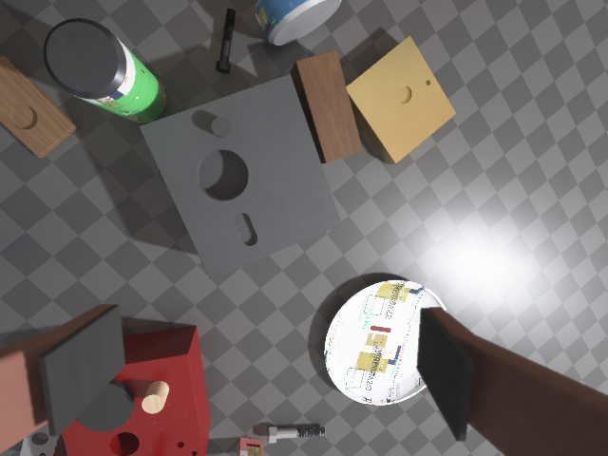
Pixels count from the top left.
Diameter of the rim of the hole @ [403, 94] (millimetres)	21 millimetres
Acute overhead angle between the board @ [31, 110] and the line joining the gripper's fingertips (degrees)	49 degrees
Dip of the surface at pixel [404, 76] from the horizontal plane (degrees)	0 degrees
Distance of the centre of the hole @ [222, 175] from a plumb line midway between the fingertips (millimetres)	57 millimetres
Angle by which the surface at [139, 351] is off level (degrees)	90 degrees
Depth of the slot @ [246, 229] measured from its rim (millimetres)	6 millimetres
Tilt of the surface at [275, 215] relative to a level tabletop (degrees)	0 degrees
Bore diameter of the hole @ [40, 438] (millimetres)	18 millimetres
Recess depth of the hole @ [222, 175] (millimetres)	20 millimetres
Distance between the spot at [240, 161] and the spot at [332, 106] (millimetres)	115 millimetres
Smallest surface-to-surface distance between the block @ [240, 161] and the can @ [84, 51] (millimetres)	14 millimetres
